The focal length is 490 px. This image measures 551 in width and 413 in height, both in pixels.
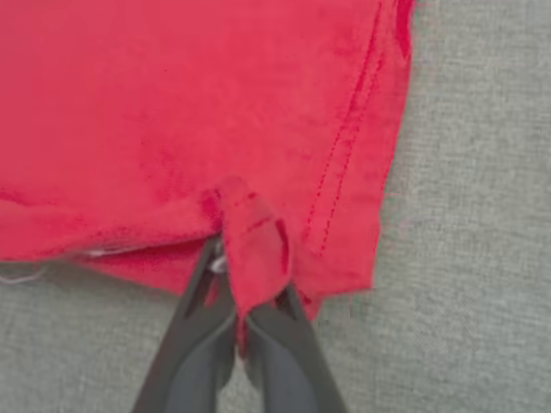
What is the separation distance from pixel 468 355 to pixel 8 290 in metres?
0.152

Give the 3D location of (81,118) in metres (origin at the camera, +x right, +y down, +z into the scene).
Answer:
(-0.073, -0.033, 0.177)

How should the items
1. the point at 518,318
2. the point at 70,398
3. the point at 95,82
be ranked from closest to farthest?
1. the point at 518,318
2. the point at 70,398
3. the point at 95,82

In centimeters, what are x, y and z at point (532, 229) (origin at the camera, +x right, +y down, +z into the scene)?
(6.7, 0.6, 13.6)

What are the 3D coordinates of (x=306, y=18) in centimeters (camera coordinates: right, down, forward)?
(1.1, -6.6, 17.2)

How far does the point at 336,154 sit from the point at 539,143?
0.055m

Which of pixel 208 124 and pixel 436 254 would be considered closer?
pixel 436 254

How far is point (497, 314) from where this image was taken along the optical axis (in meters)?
0.132

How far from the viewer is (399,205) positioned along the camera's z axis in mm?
146

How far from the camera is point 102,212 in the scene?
0.516 feet

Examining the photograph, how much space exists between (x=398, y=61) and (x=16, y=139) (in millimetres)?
143

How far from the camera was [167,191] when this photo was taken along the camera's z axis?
0.511 ft

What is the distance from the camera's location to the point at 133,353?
15.1 cm

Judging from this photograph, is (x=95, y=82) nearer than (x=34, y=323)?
No

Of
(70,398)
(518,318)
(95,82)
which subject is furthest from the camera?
(95,82)

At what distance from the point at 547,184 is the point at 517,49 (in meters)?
0.044

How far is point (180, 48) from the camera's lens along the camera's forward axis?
17.9cm

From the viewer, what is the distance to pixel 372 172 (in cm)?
14.7

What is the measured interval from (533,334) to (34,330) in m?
0.152

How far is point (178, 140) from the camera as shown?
164mm

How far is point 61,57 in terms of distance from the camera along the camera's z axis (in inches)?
7.57

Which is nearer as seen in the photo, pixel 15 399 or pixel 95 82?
pixel 15 399

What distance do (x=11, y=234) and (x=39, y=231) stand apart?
12 millimetres
